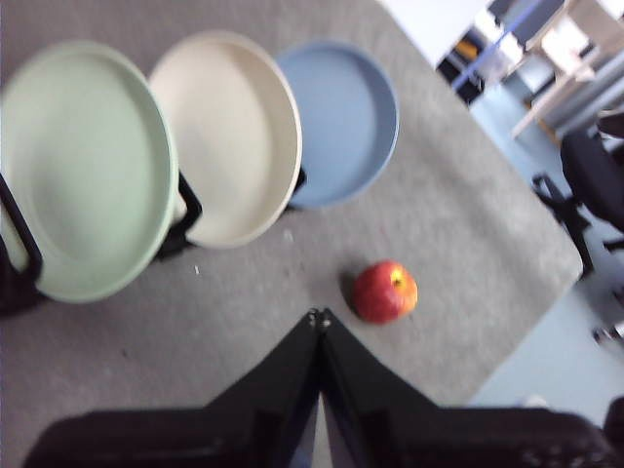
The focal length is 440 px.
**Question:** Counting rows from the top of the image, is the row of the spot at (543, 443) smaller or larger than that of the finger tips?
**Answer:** Larger

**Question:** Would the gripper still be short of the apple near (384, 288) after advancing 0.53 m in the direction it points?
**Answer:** Nope

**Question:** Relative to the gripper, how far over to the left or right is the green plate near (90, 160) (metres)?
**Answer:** 0.188 left

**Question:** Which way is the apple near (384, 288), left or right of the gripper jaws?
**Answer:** right

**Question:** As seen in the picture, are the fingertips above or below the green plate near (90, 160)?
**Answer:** Below

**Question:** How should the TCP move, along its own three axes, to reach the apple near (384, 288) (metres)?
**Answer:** 0.072 right, 0.159 down and 0.338 forward

